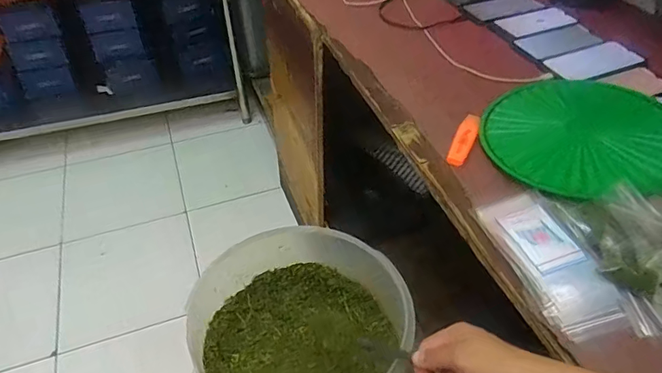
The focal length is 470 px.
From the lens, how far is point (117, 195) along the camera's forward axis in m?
1.890

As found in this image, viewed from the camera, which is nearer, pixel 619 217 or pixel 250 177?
pixel 619 217

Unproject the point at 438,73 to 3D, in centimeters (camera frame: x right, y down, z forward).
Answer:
(18.4, -19.3, 80.3)

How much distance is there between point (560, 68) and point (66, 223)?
5.691 ft

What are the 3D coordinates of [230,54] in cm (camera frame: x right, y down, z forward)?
(-39.4, -51.7, 183.8)

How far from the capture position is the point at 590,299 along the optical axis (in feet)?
1.540

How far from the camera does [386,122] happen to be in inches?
28.25

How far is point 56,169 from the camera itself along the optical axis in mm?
1912

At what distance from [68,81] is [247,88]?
714 mm

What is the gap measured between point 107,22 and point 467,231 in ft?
5.810

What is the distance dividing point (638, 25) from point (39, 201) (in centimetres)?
206.1

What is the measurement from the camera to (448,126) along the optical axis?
68.2 cm

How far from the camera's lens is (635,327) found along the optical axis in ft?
1.502

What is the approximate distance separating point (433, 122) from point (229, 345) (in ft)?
1.366

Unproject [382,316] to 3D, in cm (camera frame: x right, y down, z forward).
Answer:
(6.6, 16.7, 60.8)

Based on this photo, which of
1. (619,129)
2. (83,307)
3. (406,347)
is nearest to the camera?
(406,347)

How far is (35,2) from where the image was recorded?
1755 mm

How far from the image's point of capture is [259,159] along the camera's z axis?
205.8 cm

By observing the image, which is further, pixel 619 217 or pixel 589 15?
pixel 589 15

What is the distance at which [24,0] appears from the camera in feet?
5.701

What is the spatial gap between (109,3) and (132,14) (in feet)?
0.285

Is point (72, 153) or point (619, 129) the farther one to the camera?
point (72, 153)

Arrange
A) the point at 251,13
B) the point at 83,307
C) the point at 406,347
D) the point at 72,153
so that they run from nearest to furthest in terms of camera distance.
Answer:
1. the point at 406,347
2. the point at 83,307
3. the point at 251,13
4. the point at 72,153
